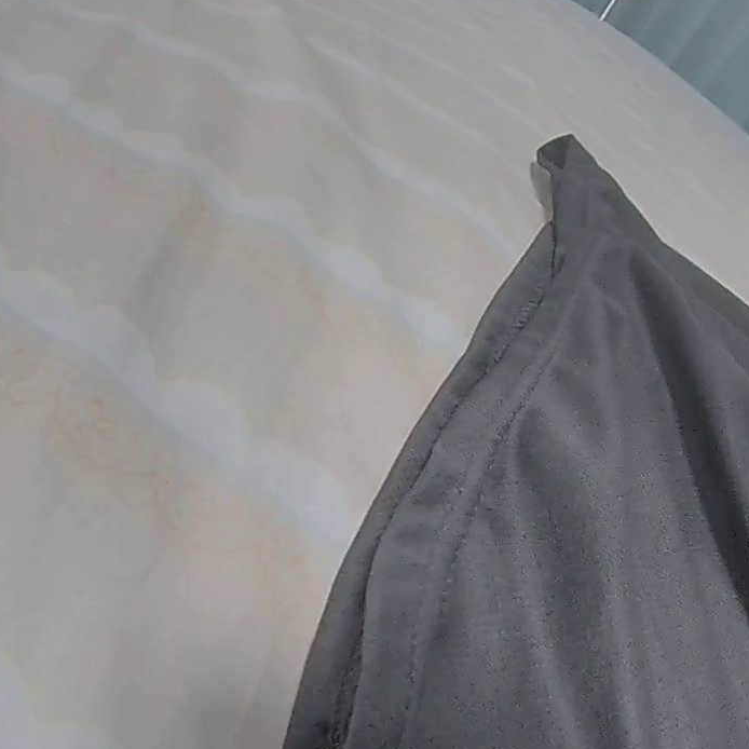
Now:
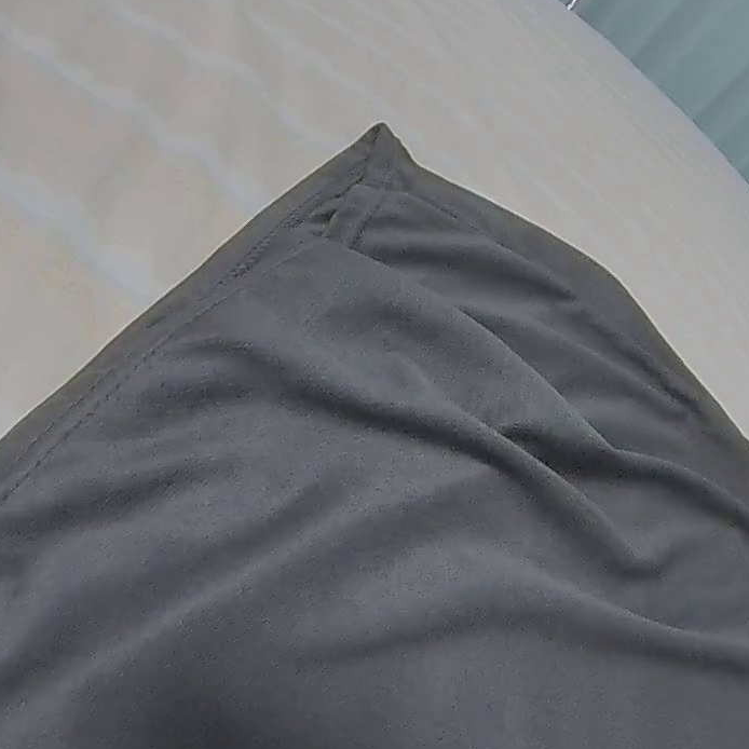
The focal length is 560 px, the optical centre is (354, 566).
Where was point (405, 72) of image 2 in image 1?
[493, 102]
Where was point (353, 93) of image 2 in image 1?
[446, 126]
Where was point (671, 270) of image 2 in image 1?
out of view
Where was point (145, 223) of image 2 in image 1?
[223, 340]
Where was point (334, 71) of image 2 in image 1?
[419, 103]
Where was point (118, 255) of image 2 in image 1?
[190, 398]
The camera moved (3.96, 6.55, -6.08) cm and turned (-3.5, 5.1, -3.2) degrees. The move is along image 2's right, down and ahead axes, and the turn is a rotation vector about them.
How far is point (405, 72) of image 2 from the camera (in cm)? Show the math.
Match in image 1: (493, 102)
Lens distortion: too large to triangulate
Depth by eye ≈ 32.7 cm
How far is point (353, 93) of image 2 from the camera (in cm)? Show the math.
Match in image 1: (446, 126)
Lens distortion: too large to triangulate
Depth by eye ≈ 28.6 cm
